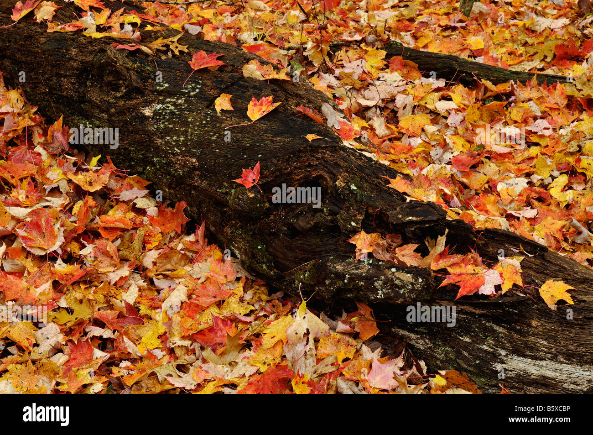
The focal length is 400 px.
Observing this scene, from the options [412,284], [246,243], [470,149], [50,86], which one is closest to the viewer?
[412,284]

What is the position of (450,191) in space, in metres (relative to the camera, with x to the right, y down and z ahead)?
(1.22, -0.21, 3.13)

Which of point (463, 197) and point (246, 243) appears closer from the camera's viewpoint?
point (246, 243)

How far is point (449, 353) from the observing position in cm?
220

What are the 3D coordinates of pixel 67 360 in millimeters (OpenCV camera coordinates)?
(-1319, 822, 2275)

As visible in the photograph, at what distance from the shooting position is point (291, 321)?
7.70 ft

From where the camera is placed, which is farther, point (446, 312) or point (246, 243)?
point (246, 243)

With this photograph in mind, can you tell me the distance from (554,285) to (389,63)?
3.09 m

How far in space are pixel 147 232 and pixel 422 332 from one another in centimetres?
195

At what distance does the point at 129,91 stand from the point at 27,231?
1173 mm

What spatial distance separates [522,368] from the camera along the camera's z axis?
81.9 inches

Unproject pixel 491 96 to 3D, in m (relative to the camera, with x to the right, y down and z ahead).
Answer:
(2.07, -1.27, 4.18)

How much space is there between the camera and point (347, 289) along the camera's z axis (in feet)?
7.19

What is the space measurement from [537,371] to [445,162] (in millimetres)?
1993

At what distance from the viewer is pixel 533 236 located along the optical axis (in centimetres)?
306

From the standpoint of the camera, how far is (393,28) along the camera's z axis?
493 centimetres

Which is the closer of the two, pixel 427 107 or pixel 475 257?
pixel 475 257

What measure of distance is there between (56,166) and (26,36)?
104cm

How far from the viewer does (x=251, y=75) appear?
2902 mm

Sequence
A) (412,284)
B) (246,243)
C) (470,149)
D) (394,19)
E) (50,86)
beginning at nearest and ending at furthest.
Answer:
(412,284), (246,243), (50,86), (470,149), (394,19)

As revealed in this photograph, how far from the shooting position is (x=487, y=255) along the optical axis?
2283 mm

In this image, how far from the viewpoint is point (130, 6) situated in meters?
3.45

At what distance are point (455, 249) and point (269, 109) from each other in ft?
4.88
